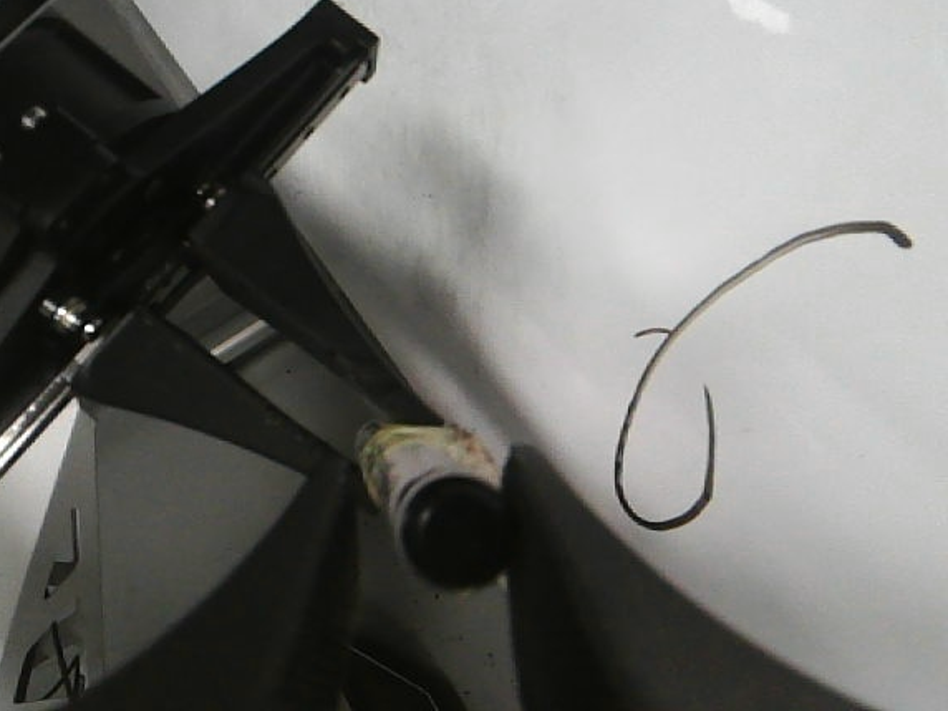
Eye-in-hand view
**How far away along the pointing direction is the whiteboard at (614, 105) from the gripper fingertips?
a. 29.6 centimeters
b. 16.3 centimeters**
b.

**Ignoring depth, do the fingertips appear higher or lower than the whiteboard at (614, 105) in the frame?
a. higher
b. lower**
b.

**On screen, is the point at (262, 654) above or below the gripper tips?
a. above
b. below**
b.

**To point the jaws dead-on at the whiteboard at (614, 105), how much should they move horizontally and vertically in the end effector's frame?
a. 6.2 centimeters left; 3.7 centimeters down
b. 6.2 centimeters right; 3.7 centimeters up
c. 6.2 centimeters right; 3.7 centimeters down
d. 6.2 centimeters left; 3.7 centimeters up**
b.

